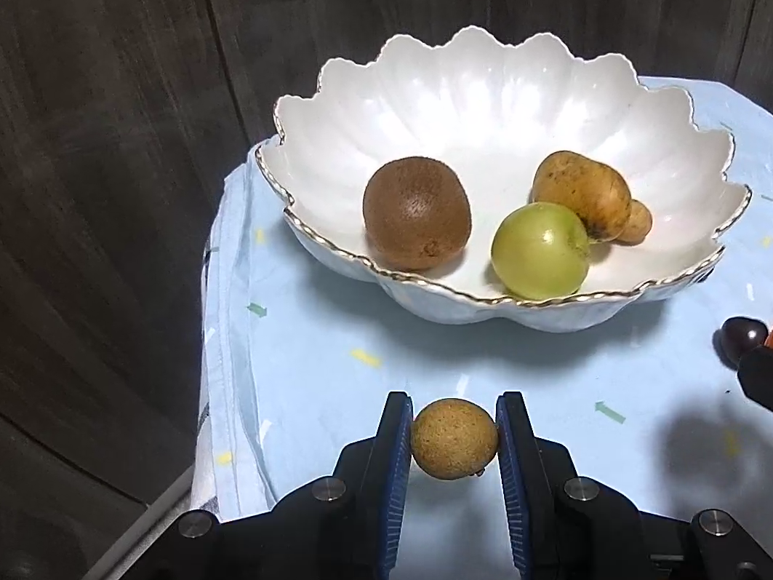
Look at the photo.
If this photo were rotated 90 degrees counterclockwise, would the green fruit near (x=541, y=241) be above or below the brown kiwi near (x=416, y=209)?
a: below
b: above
b

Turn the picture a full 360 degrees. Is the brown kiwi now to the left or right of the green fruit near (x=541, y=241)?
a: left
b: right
a

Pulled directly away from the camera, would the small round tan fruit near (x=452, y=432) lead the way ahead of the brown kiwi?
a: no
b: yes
a

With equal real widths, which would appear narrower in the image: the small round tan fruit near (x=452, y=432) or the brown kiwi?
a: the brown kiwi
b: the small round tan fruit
a

